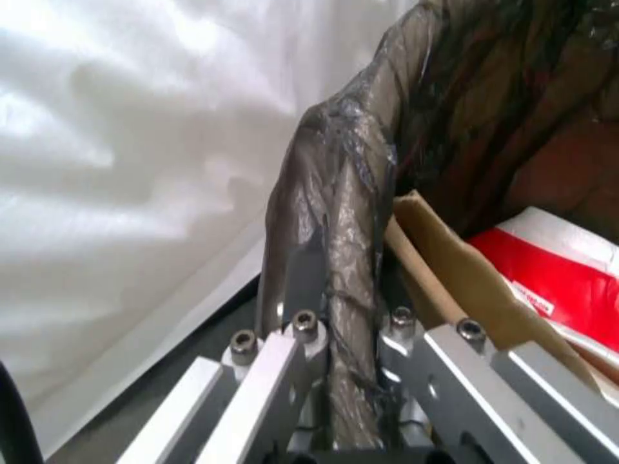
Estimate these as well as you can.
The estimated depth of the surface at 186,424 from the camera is 3 in.
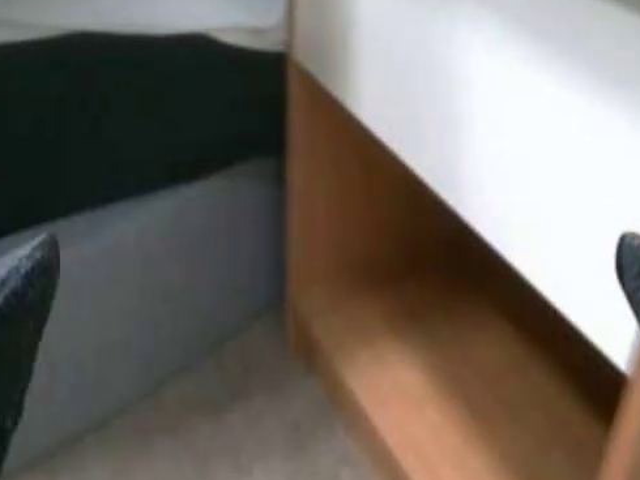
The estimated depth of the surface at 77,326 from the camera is 24 in.
